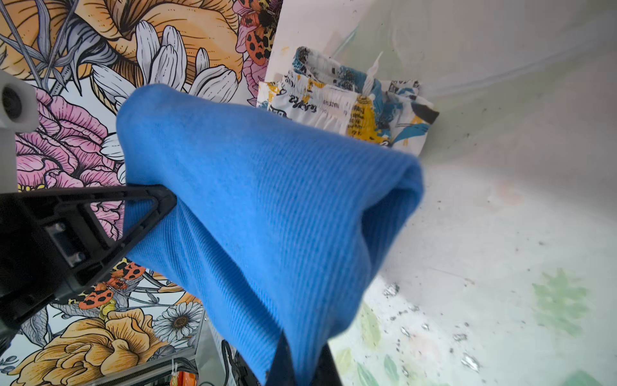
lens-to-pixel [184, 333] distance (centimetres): 61.6
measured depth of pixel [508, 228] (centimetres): 14.8
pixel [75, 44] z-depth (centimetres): 30.5
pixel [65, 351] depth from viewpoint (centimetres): 45.3
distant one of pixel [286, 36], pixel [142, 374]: pixel [142, 374]
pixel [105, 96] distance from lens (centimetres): 34.2
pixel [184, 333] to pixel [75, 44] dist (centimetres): 63.7
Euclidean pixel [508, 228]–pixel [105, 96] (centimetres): 52.3
